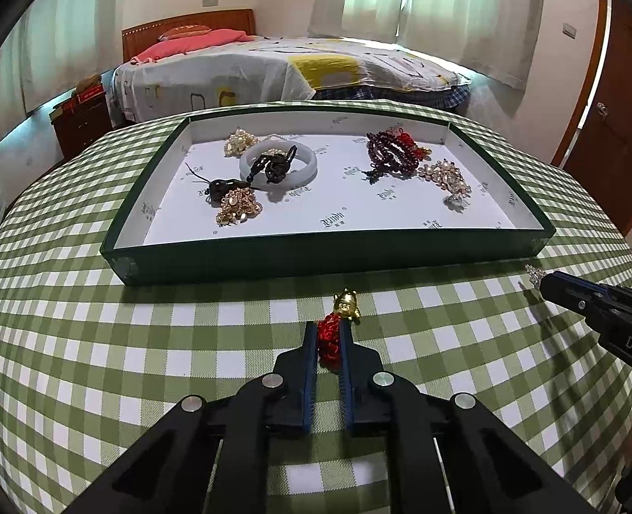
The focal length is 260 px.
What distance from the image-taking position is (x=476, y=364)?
119 mm

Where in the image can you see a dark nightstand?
(80, 122)

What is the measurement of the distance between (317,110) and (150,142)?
0.747 feet

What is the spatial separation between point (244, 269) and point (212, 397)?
0.228ft

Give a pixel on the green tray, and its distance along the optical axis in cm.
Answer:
(325, 257), 14.1 cm

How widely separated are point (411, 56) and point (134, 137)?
152.0cm

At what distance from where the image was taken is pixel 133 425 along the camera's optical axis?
87 mm

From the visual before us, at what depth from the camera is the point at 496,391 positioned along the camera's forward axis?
107mm

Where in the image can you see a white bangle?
(307, 171)

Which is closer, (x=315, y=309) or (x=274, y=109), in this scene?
(x=315, y=309)

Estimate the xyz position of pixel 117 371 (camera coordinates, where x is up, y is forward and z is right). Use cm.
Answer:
(-6.1, 10.4, -11.1)

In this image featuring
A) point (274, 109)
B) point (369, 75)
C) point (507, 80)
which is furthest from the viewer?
point (507, 80)

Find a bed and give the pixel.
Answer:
[282, 65]

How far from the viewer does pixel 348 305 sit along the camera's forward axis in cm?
13.7

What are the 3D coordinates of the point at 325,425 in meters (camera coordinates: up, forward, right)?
(-0.075, 0.100, 0.004)

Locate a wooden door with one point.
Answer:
(617, 126)

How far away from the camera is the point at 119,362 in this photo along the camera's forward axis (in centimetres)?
10.8

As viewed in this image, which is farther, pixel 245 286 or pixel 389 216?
pixel 389 216

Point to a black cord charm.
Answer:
(224, 187)

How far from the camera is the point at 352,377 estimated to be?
0.081 meters

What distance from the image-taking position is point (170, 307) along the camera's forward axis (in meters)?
0.134

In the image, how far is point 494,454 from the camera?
42 millimetres

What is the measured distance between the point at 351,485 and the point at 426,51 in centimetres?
191.7
